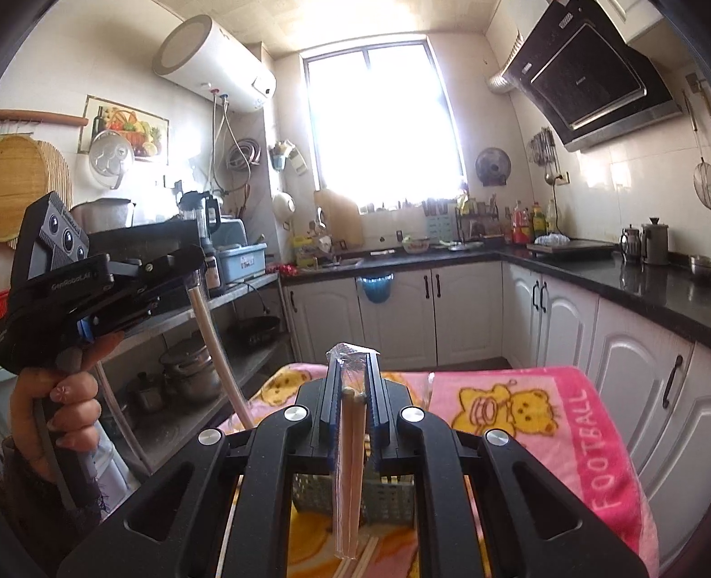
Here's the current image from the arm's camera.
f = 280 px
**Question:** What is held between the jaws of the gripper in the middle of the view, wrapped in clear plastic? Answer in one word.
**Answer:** Sticks

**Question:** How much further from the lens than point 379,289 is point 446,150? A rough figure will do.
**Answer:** Approximately 0.5 m.

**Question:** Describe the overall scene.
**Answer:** This is a kitchen with white cabinets, dark countertops, a bright window and a black range hood on the right. A table with a pink cloth showing cartoon bears stands in front, with a gripper reaching over it. On the left, a hand holds another gripper near metal shelves of pots, with a white water heater mounted above.

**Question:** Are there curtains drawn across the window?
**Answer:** No, it's uncovered.

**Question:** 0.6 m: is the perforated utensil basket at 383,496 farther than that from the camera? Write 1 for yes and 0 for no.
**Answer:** 0

